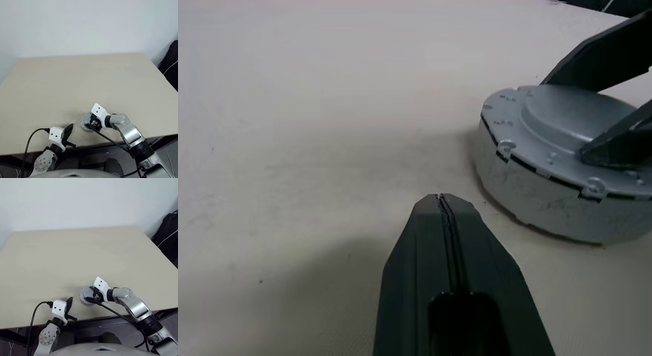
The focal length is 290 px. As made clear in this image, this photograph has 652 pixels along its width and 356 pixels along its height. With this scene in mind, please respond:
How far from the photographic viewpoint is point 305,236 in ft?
0.387

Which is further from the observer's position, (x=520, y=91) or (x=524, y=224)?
(x=520, y=91)

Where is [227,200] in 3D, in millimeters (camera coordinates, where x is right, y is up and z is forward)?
(-85, -10, 130)

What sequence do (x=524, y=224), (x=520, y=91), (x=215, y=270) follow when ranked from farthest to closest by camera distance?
1. (x=520, y=91)
2. (x=524, y=224)
3. (x=215, y=270)

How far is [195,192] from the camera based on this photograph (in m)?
0.133

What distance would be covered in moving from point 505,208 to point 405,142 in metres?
0.072

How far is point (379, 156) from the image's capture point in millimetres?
163

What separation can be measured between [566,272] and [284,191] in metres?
0.128

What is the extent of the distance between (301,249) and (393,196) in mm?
47

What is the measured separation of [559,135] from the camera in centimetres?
11.8

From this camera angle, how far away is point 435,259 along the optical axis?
0.206ft

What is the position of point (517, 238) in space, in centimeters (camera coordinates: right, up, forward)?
(4.4, -2.5, 12.5)

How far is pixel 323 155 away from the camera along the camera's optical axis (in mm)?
161

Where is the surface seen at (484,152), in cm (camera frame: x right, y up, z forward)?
(3.2, 1.2, 13.5)

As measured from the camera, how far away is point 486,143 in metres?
0.132

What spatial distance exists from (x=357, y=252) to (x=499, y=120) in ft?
0.277

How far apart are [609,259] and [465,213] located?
3.33 inches

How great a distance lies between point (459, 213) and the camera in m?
0.077

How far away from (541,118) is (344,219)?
0.095m

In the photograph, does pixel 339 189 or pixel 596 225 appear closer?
pixel 596 225

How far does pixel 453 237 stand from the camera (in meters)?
0.068

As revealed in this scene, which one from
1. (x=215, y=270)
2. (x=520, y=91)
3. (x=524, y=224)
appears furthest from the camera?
(x=520, y=91)

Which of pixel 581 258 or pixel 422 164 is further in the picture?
pixel 422 164
